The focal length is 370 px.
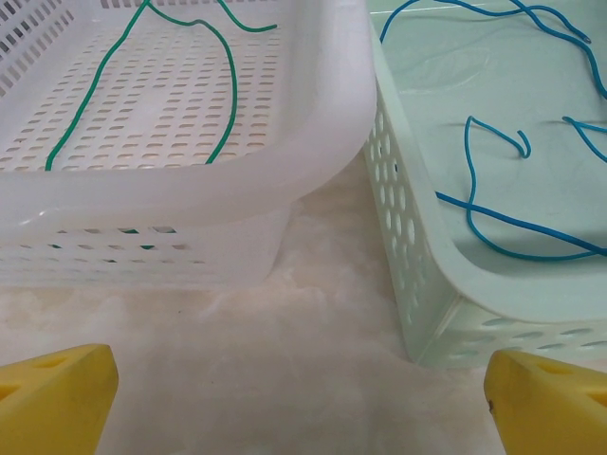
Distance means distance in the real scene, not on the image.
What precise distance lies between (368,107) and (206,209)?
0.142ft

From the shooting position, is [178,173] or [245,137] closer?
[178,173]

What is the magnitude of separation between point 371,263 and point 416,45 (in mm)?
206

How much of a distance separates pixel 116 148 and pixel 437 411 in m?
0.226

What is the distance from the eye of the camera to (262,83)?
0.894 ft

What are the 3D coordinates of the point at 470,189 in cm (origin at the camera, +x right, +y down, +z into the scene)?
(9.4, -2.2, 20.0)

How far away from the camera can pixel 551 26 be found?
0.297 meters

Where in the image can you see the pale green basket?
(408,218)

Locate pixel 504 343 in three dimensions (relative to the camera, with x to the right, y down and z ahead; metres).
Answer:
(0.066, 0.036, 0.117)

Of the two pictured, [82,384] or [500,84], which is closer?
[82,384]

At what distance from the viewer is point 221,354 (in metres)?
0.156

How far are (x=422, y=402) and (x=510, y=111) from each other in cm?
19.3

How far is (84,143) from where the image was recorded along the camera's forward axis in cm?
23.8

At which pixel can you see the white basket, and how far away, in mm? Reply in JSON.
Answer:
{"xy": [190, 204], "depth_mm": 84}

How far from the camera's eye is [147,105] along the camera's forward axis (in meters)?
0.261

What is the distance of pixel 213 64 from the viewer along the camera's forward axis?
0.954 ft

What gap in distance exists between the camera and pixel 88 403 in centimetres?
8.5

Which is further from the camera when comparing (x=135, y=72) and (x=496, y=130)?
(x=135, y=72)

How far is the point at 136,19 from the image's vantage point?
333 millimetres
